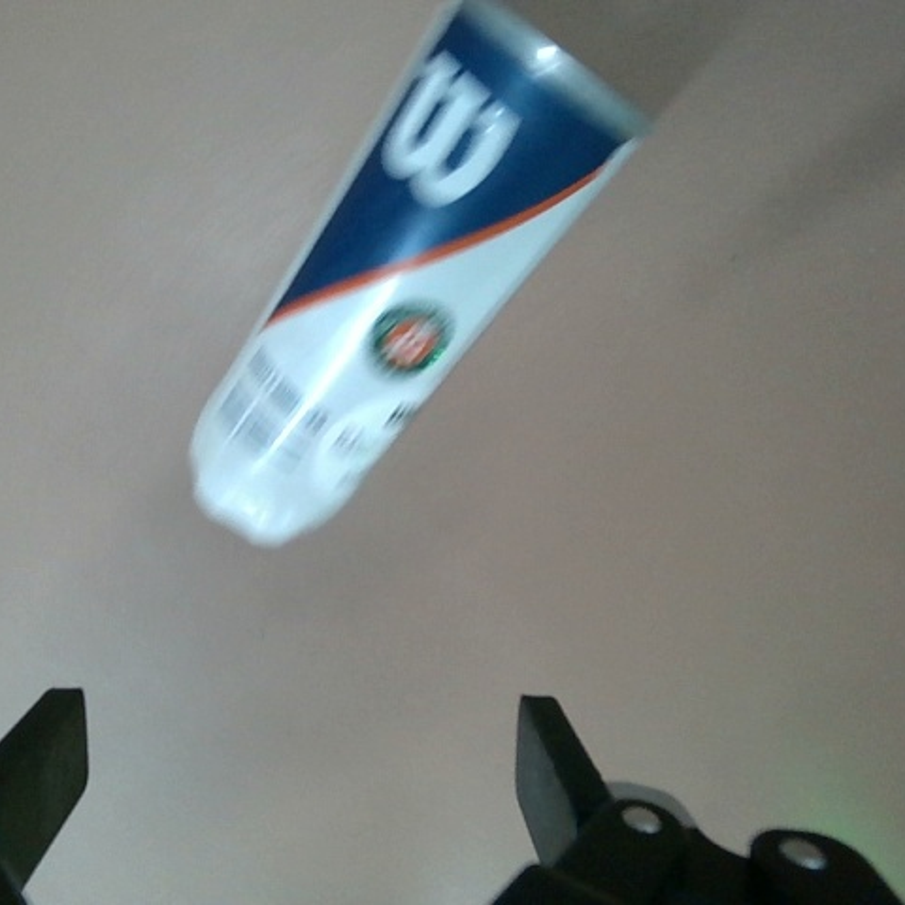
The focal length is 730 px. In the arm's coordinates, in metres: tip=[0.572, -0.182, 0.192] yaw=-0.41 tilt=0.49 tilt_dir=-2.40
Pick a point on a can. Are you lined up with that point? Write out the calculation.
Can: at (400, 319)
Going straight down, the gripper lands at: (395, 440)
Gap right in the picture: about 0.003 m
Gap up in the picture: about 0.053 m
Picture right, in the arm's axes = (cos(yaw), sin(yaw)) = (cos(-0.41), sin(-0.41)) = (0.917, -0.399)
Picture up, in the arm's axes = (-sin(yaw), cos(yaw)) = (0.399, 0.917)
Move = gap right * picture right + gap up * picture up = 0.003 * (0.917, -0.399) + 0.053 * (0.399, 0.917) = (0.024, 0.047) m
Goal = tip + move = (0.572, -0.182) + (0.024, 0.047) = (0.596, -0.135) m
Length of the move = sqrt(0.024^2 + 0.047^2) = 0.053 m
Lined up (within 0.02 m)? 0.053 >= 0.02, so no
